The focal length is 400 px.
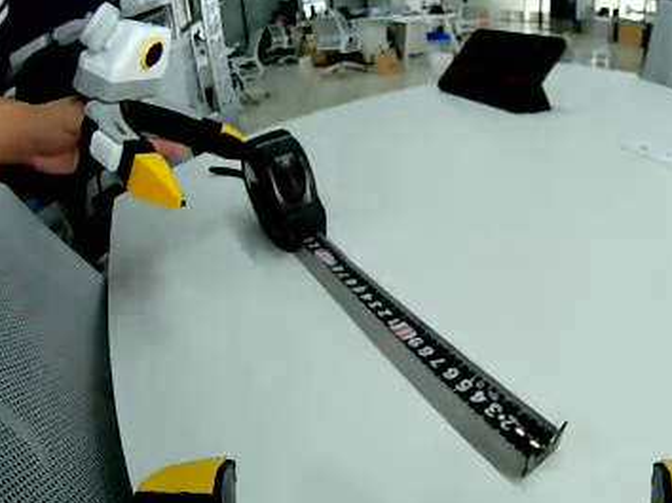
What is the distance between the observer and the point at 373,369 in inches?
8.47

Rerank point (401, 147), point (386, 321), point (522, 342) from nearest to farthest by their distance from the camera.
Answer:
point (522, 342) → point (386, 321) → point (401, 147)

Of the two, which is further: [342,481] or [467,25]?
[467,25]

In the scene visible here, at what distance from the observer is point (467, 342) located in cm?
21.3

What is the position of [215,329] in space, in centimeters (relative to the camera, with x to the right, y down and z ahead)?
(-8.7, 5.3, 27.3)

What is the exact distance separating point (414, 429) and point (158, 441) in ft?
0.483

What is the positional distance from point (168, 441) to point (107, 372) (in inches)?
5.13

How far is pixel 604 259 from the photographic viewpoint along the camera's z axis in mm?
236

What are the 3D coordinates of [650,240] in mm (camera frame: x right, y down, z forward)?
(238, -11, 239)

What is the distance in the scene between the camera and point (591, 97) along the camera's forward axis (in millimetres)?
557

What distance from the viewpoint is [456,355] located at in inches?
7.72

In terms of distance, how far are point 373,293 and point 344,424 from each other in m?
0.092

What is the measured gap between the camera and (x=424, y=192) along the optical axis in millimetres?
361

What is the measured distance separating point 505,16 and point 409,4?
143.1 centimetres

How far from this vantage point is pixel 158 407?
22.2 centimetres

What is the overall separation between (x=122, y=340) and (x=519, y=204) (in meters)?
0.349

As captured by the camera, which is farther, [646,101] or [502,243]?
[646,101]

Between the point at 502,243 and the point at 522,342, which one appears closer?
the point at 522,342

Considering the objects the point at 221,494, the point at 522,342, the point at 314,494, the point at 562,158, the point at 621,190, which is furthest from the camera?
the point at 562,158

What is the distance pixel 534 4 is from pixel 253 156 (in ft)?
20.778

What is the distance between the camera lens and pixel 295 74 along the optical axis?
4430mm

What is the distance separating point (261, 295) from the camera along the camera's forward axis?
29.2 cm

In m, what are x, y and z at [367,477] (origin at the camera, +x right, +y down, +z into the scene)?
(0.009, 0.101, 0.161)
